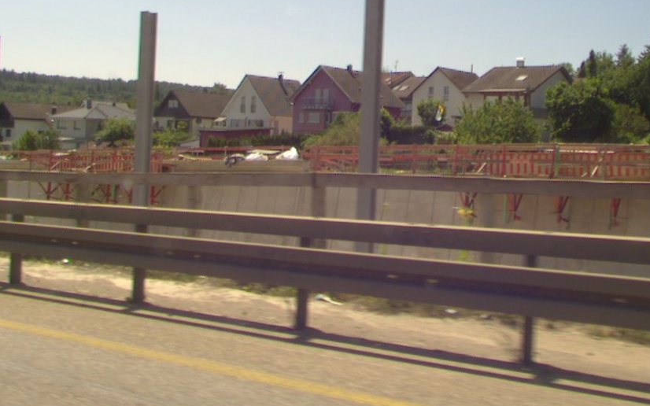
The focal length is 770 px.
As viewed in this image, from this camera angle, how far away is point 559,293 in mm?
30328

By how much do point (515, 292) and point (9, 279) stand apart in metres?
25.0

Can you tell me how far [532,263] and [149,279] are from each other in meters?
4.90

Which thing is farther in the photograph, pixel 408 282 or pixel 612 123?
pixel 612 123

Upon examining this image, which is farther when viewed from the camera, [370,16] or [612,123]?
[612,123]

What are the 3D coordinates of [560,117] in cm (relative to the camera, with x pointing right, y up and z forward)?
(2373, 820, 7585)

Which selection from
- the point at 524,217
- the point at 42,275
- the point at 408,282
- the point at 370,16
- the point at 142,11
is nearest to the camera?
the point at 42,275

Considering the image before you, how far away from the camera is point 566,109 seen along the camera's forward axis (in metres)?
75.7

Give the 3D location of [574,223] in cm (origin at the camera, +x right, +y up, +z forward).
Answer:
(999, -79, 3041)

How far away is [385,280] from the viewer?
115 ft

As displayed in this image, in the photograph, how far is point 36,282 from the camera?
881 cm

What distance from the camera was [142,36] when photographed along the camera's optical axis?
14.4 metres

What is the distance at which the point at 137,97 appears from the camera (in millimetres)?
14418

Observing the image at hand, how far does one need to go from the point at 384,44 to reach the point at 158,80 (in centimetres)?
503

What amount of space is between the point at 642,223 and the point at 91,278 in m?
24.7

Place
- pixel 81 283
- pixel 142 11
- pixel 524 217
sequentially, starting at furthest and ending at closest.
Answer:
pixel 524 217 → pixel 142 11 → pixel 81 283

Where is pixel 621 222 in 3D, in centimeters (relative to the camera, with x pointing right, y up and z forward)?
(1146, -72, 2937)

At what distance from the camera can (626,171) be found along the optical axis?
95.3 ft

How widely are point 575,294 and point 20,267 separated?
81.8 feet

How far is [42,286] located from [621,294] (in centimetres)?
2502

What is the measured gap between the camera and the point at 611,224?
2964cm

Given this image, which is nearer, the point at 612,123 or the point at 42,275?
the point at 42,275

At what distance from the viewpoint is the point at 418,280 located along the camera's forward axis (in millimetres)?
34042
